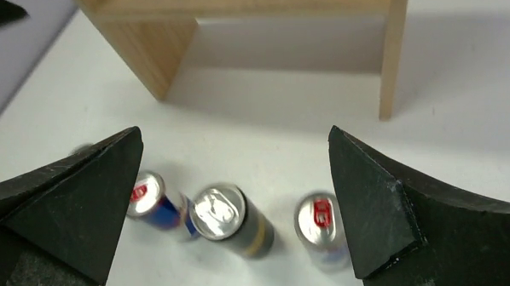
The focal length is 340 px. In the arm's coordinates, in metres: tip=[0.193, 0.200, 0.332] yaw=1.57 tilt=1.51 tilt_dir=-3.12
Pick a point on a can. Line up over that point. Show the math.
Can: pixel (226, 217)
Spot straight below the gripper: (303, 240)
Gap right in the picture ≈ -0.069 m
Gap up in the picture ≈ 0.021 m
Picture right, in the arm's axes = (cos(yaw), sin(yaw)) = (cos(1.57), sin(1.57)) = (0.001, 1.000)
Picture up, in the arm's axes = (-sin(yaw), cos(yaw)) = (-1.000, 0.001)
Move = gap right × picture right + gap up × picture up = -0.069 × (0.001, 1.000) + 0.021 × (-1.000, 0.001) = (-0.021, -0.069) m
Target = tip + move = (0.193, 0.200) + (-0.021, -0.069) = (0.172, 0.131) m
Distance to move = √((-0.021)² + (-0.069)²) = 0.072 m
Lined up before the move (within 0.02 m)? 0.072 ≥ 0.02, so no
